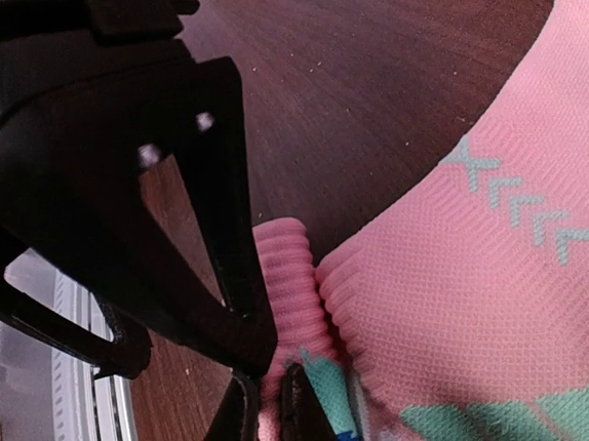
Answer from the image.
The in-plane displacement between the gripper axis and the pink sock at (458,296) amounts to 4.4 cm to the right and 3.5 cm up.
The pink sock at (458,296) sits 7.2 cm from the camera.
